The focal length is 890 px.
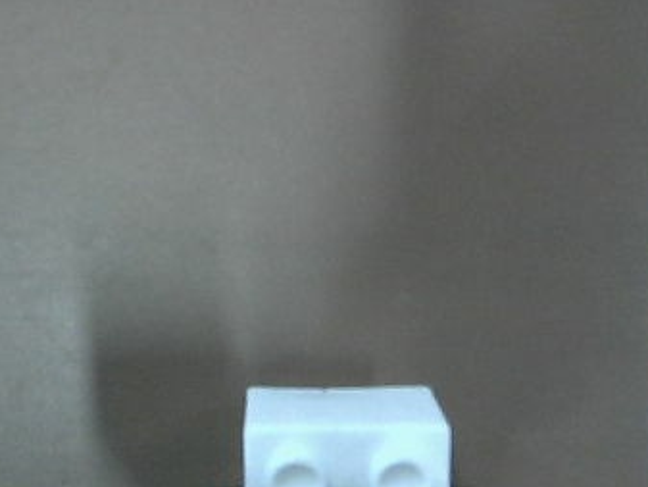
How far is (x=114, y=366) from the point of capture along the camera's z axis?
16.6cm

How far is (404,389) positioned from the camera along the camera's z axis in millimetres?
154

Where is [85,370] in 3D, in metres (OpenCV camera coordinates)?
(-0.045, 0.024, 0.165)

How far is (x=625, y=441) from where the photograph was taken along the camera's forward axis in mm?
173

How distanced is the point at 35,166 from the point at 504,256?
8.7cm

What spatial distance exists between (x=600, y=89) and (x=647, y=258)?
32mm

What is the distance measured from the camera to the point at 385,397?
0.151 m

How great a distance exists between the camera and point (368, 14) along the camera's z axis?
0.158 meters

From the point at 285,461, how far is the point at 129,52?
0.076 m

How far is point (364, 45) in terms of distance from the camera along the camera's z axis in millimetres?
159

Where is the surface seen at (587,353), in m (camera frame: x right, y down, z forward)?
(0.049, 0.020, 0.170)

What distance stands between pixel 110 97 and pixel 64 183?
0.059ft

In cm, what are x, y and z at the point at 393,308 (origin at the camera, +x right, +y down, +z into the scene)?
(1.3, 1.2, 16.7)

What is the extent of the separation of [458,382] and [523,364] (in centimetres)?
1.3

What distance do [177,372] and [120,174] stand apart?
38 mm

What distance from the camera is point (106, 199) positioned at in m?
0.161

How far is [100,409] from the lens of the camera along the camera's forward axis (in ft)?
0.547

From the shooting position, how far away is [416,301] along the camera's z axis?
0.547 ft
